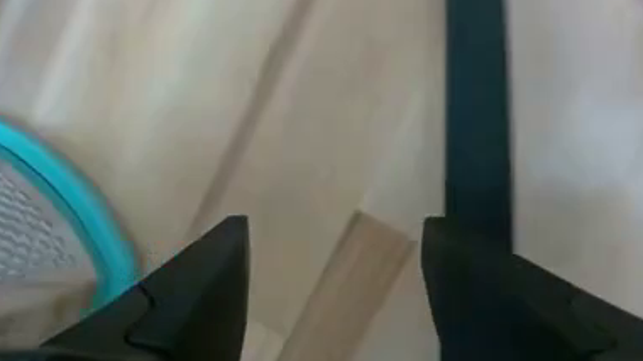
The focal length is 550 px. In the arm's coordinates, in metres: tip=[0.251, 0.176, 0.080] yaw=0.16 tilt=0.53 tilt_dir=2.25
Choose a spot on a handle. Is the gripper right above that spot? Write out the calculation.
Handle: at (478, 73)
Where the gripper would land: (379, 226)
Offset right in the picture: about 0.032 m
Offset up in the picture: about 0.046 m
Picture right, in the arm's axes = (cos(yaw), sin(yaw)) = (cos(0.16), sin(0.16)) = (0.987, 0.159)
Picture up, in the arm's axes = (-sin(yaw), cos(yaw)) = (-0.159, 0.987)
Move = offset right * picture right + offset up * picture up = 0.032 * (0.987, 0.159) + 0.046 * (-0.159, 0.987) = (0.024, 0.050) m
Target = tip + move = (0.251, 0.176) + (0.024, 0.050) = (0.275, 0.226) m
Length of the move = sqrt(0.024^2 + 0.050^2) = 0.055 m
Lined up (within 0.02 m)? 0.055 >= 0.02, so no
